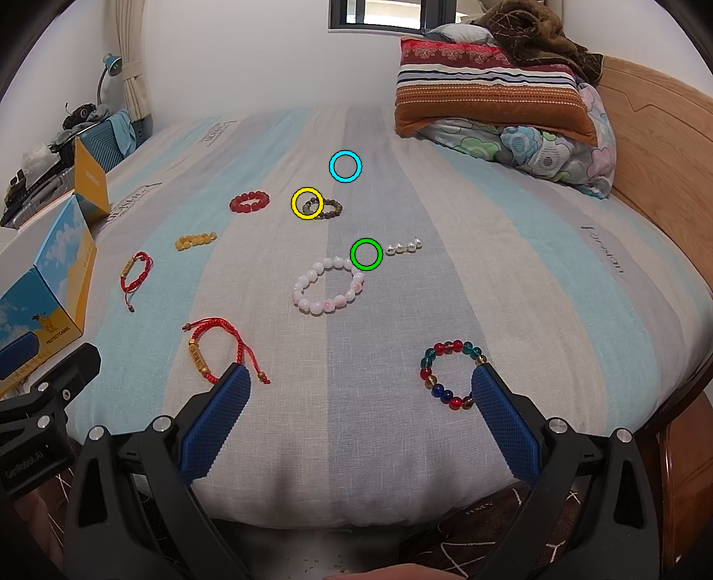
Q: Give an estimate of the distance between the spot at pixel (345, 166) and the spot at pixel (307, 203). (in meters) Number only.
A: 0.22
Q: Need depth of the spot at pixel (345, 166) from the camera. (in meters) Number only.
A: 0.56
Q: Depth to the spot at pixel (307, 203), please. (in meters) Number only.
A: 0.40
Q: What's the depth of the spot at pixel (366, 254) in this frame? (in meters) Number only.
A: 0.32
